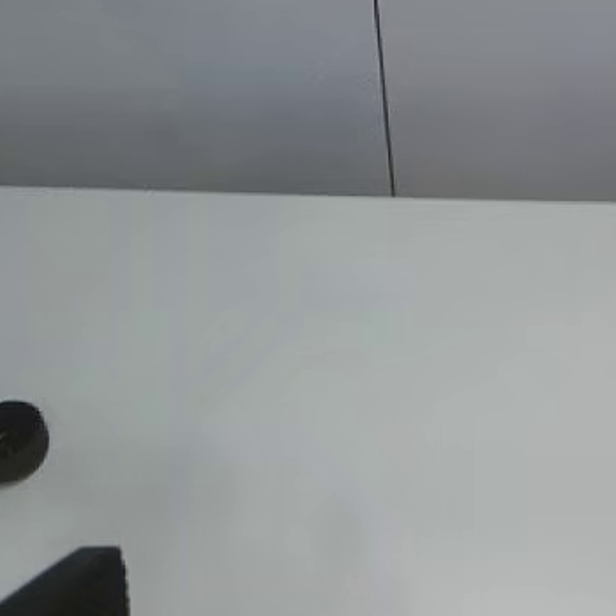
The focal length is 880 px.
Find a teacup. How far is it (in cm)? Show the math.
Position in the image: (0, 442)
Edge pixels: (0, 403), (0, 484)
Size in pixels = 484 − 403 = 81 px
Real size ≈ 5.2 cm
Depth = focal length × real size ÷ size in pixels = 880 × 5.2 ÷ 81 = 56.5 cm
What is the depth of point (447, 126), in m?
0.776
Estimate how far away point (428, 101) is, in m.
0.762
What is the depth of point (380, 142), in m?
0.795
